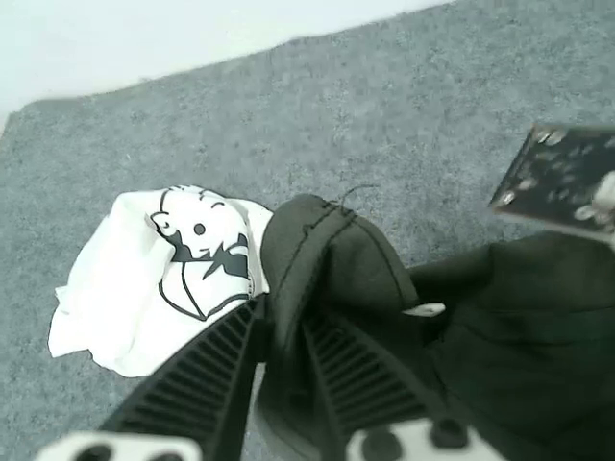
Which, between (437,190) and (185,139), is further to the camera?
(185,139)

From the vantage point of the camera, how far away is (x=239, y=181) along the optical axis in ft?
1.25

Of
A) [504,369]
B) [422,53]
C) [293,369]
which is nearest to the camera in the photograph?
[293,369]

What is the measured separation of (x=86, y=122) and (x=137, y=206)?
0.22 m

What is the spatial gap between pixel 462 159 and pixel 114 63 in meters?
0.40

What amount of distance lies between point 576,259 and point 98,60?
19.72 inches

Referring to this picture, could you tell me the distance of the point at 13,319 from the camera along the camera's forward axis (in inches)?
14.91

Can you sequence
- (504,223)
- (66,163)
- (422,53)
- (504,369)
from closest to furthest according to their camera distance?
1. (504,369)
2. (504,223)
3. (422,53)
4. (66,163)

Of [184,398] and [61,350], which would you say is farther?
[61,350]

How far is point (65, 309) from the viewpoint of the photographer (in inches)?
13.50

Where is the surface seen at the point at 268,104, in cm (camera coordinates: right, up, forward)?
(-3.6, 12.4, 42.0)

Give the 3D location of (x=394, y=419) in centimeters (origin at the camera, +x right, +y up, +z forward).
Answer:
(1.7, -3.6, 8.3)

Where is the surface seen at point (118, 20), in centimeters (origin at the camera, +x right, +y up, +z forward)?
(-19.1, 21.6, 44.5)

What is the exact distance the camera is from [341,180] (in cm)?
35.2

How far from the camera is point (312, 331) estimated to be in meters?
0.12

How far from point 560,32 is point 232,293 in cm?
34.0

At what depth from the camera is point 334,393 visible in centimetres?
9.3

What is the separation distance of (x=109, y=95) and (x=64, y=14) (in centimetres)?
9.2

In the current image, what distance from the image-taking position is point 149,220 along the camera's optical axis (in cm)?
33.7

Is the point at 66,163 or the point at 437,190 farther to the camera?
the point at 66,163

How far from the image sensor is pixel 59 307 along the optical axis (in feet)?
1.16

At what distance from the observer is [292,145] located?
1.265 ft

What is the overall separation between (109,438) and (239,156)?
342 mm
